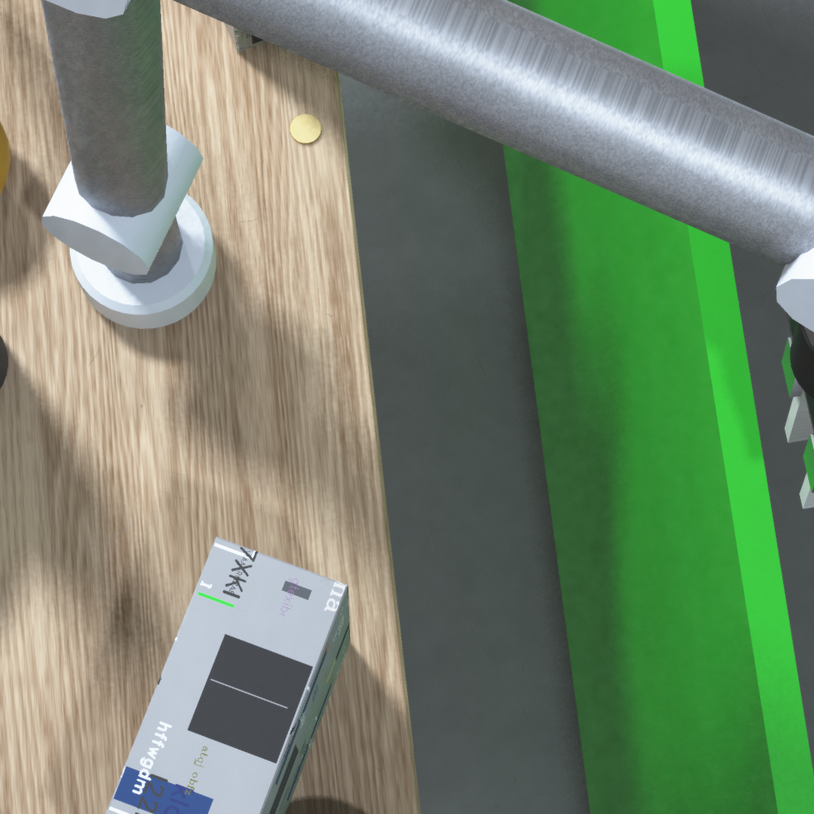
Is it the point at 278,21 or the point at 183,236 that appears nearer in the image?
the point at 278,21

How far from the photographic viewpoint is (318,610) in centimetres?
86.5

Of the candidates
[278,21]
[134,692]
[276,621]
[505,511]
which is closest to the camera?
[278,21]

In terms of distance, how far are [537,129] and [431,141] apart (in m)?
1.161

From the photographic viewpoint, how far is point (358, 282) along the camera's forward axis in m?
1.108

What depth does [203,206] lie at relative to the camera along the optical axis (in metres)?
1.117

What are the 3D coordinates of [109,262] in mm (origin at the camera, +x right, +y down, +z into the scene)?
(-153, -74, 1004)

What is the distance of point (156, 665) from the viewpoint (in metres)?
1.052

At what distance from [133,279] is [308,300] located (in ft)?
0.335

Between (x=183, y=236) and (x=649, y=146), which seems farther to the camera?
(x=183, y=236)

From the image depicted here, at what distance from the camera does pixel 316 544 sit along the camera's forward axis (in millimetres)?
1070

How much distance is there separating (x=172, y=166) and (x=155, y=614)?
247 millimetres

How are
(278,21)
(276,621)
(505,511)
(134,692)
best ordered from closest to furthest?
(278,21) → (276,621) → (134,692) → (505,511)

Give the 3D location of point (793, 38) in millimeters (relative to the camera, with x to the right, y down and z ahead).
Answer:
(367, -350, 1859)

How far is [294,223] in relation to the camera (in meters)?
1.115

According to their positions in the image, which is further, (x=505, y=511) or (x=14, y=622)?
(x=505, y=511)

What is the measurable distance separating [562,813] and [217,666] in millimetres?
878

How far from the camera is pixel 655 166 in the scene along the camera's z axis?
0.674 m

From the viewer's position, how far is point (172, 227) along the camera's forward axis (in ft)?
3.371

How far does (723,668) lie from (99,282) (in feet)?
1.295

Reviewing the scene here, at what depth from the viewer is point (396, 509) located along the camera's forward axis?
68.42 inches

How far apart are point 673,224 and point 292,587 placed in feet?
1.048

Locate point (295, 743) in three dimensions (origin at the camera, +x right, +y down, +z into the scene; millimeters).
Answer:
(-51, 154, 898)
